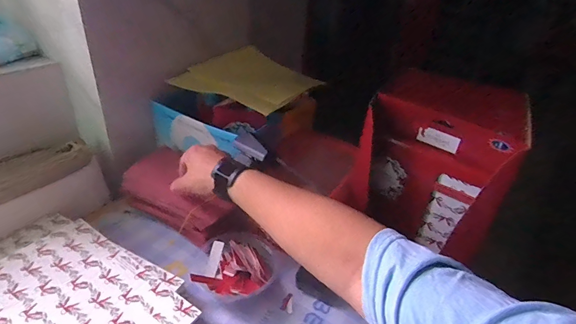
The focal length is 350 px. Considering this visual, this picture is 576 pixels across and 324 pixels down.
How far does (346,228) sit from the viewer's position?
35.1 centimetres

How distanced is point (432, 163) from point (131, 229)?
484 millimetres

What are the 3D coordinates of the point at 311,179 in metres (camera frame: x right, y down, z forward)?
(0.041, 0.031, 0.616)

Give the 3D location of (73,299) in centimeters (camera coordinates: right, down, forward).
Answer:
(-25.6, 16.4, 41.7)

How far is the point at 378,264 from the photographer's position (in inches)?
12.32

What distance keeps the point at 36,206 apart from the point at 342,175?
0.53m

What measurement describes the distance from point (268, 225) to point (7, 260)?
354 millimetres

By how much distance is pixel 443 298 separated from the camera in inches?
10.69

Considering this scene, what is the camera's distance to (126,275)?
1.478 ft

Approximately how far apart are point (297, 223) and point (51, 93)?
0.49m

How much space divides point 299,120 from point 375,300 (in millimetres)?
400

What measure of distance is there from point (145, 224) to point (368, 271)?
413 millimetres

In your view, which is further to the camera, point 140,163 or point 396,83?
point 396,83

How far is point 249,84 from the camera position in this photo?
2.192ft

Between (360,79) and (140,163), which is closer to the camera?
(140,163)

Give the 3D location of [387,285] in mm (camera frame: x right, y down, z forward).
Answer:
(86, 107, 303)

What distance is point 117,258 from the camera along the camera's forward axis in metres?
0.47

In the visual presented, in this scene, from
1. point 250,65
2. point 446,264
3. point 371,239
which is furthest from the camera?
point 250,65

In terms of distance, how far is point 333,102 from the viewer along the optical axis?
2.752 ft

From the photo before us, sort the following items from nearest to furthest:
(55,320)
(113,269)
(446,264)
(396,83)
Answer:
(446,264) → (55,320) → (113,269) → (396,83)

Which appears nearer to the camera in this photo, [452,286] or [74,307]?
[452,286]

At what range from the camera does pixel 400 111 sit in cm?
50.2

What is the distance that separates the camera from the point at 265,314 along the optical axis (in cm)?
46.5
